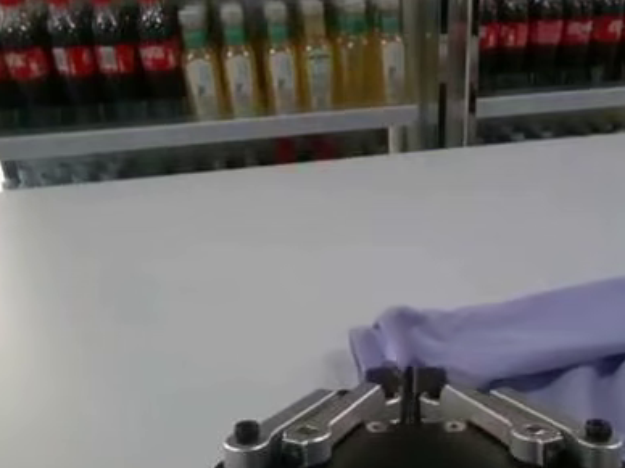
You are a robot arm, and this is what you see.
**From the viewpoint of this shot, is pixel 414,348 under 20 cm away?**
No.

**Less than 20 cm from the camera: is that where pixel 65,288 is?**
No.

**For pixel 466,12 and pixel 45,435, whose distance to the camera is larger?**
pixel 466,12

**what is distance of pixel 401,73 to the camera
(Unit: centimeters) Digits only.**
102.8

